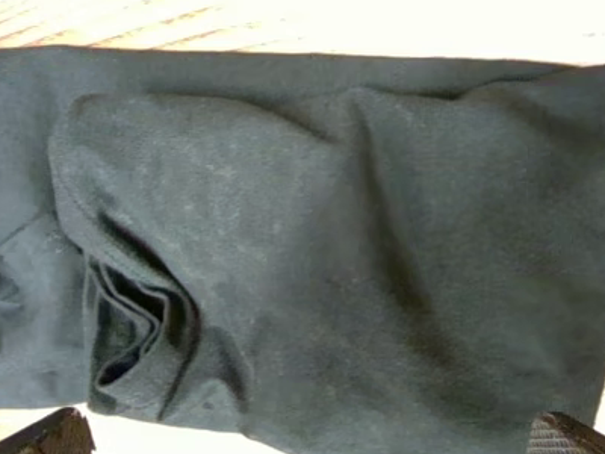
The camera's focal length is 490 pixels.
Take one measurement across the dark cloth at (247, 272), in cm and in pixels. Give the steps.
True size ≈ 16.8 cm
Opposite edges: (245, 433), (251, 54)
Apparent size = √((251 - 245)² + (433 - 54)²) = 379 px
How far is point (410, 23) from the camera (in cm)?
16.4
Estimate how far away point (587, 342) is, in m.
0.18
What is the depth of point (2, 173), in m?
0.23
